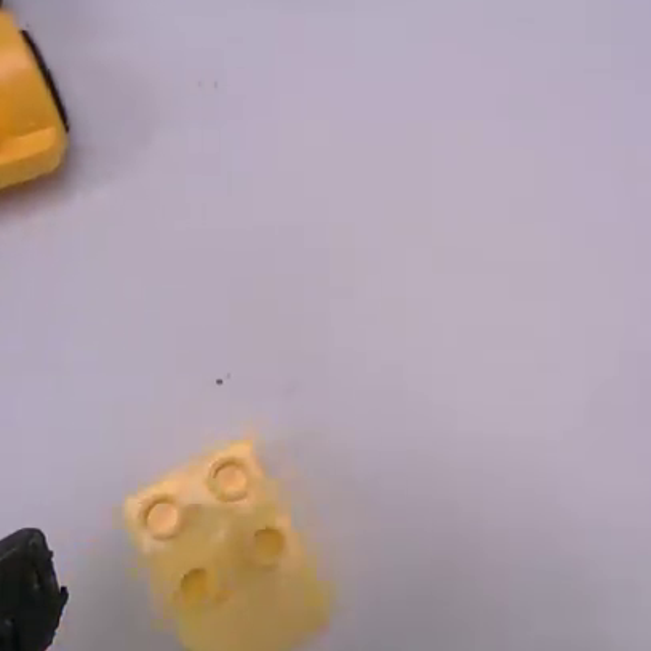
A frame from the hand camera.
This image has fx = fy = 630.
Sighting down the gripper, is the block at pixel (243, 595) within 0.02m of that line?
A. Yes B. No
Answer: B
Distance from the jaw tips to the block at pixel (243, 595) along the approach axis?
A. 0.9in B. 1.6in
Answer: A
